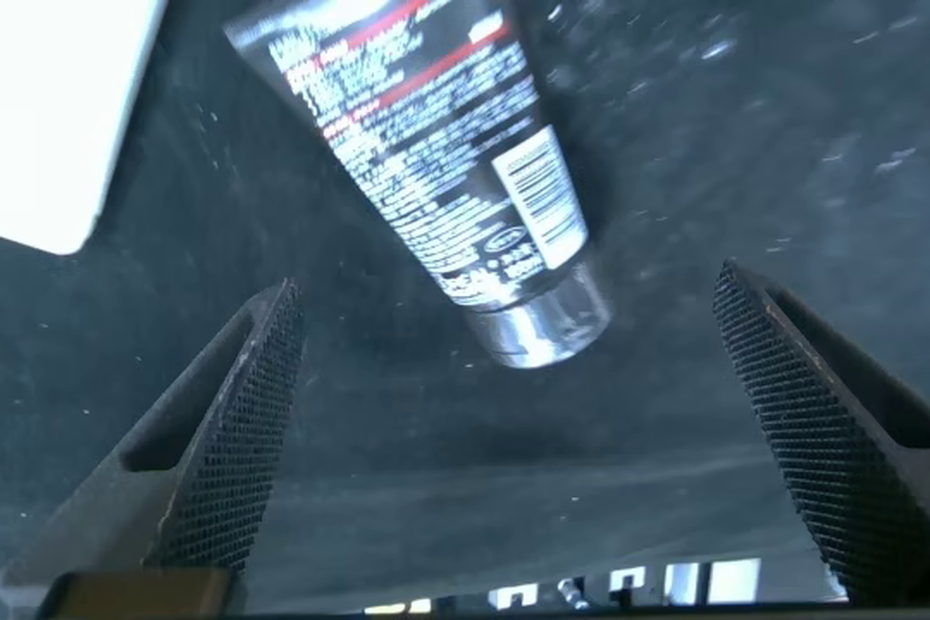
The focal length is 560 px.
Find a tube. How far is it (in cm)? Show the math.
Pixel: (400, 71)
Endpoints: (377, 210), (533, 79)
Size in pixels = √((533 − 377)² + (210 − 79)²) = 204 px
Actual size ≈ 5.6 cm
Depth = focal length × actual size ÷ size in pixels = 560 × 5.6 ÷ 204 = 15.4 cm
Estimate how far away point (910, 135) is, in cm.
21.5
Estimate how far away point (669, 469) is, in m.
0.33
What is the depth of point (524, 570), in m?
0.37
